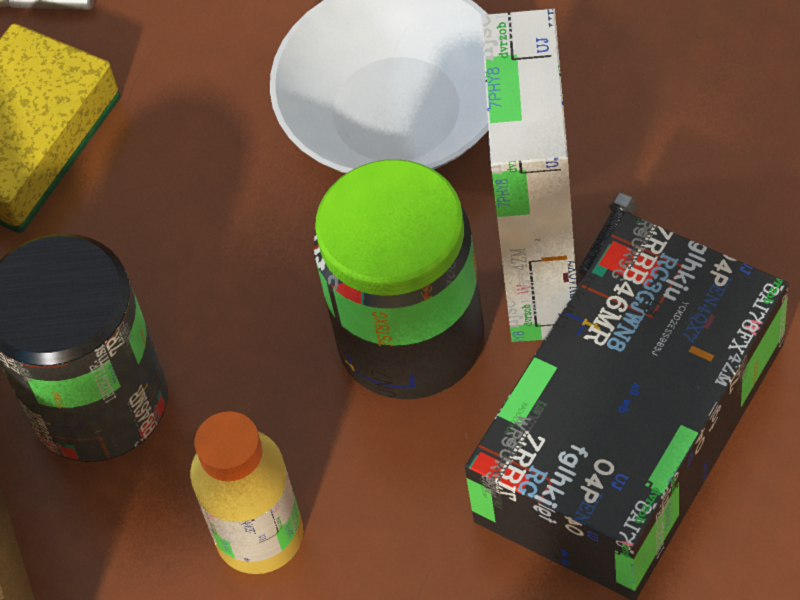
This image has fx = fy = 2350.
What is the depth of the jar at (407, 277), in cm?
114.4
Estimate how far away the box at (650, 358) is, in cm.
116.2
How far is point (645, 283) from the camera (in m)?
1.157
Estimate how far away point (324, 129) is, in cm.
129.2
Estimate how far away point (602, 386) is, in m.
1.130
